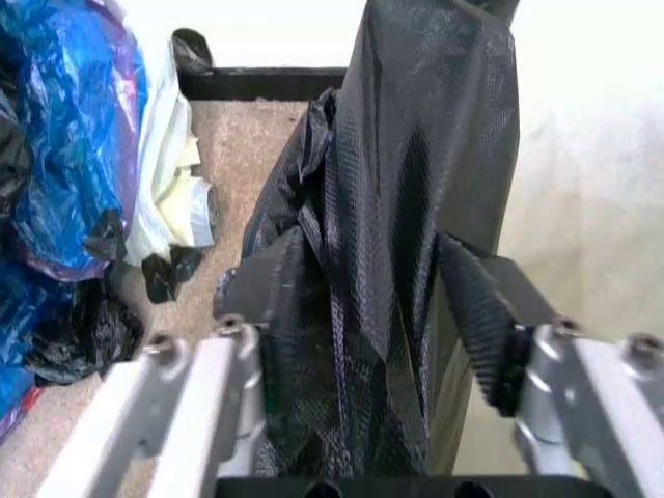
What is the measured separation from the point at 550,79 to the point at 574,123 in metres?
0.05

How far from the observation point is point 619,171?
1.319ft

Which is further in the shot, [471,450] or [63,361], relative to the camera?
[63,361]

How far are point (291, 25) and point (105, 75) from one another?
251 millimetres

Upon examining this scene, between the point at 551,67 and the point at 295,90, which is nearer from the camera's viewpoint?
the point at 551,67

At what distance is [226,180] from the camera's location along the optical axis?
55.3 centimetres

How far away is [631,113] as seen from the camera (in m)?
0.41

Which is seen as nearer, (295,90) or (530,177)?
(530,177)

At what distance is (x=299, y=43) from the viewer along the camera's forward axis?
497 millimetres

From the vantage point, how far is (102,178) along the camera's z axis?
42.4 cm

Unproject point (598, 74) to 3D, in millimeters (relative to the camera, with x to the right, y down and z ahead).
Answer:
(328, -162, 403)

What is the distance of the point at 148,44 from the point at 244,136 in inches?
6.80

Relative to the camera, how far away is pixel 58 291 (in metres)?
0.45

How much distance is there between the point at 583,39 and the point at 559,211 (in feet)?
0.49

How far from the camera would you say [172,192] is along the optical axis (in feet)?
1.62

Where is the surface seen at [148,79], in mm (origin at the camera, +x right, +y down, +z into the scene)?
(-264, -189, 489)

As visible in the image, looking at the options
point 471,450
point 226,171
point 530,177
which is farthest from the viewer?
point 226,171

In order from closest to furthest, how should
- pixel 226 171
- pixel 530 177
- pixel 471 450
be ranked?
1. pixel 471 450
2. pixel 530 177
3. pixel 226 171

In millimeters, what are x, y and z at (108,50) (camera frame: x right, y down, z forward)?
(-291, -199, 438)

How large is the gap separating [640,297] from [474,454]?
0.22 metres

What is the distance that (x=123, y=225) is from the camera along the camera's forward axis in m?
0.43

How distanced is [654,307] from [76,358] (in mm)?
702

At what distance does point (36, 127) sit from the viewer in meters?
0.41
